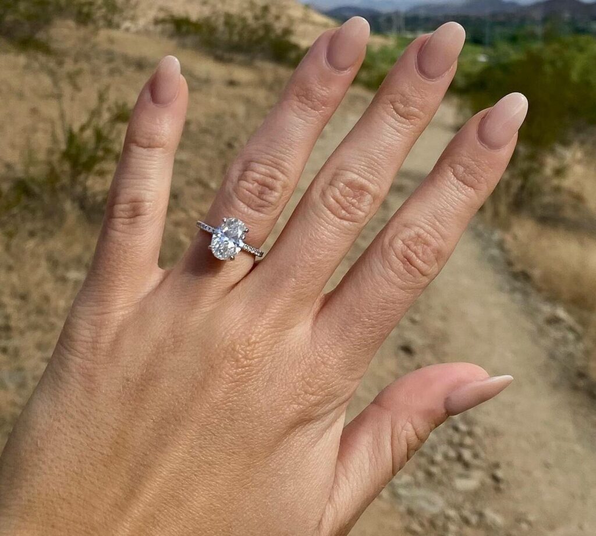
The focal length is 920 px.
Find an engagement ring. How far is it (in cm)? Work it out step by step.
Position in the image: (229, 239)
Endpoints: (197, 224), (263, 254)
Size in the image = sqrt((263 - 197)^2 + (254 - 224)^2) = 72 px
Physical size: about 2.0 cm
Depth = focal length * physical size / size in the image = 920 * 2.0 / 72 = 25.6 cm
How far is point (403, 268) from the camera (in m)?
0.256
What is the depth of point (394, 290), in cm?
25.5
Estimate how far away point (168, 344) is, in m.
0.245
